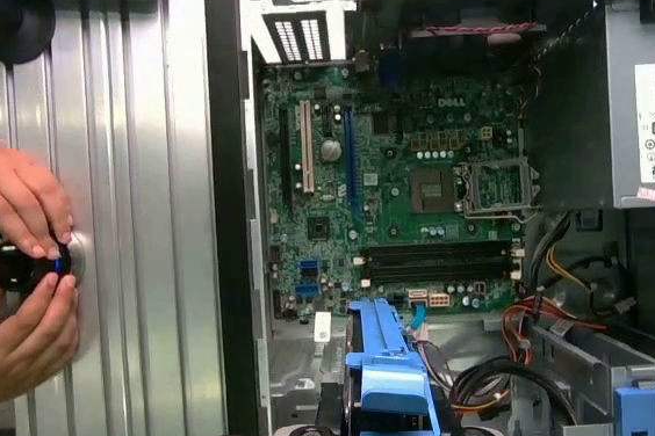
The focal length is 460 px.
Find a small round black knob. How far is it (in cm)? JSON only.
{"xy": [21, 267], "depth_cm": 41.2}
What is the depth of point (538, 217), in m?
0.452
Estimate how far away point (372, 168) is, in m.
0.439
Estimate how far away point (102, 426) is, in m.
0.463
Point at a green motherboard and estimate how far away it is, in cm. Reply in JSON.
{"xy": [410, 200], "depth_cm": 43.8}
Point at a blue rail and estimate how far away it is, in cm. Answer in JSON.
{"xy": [387, 408], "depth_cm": 12.1}
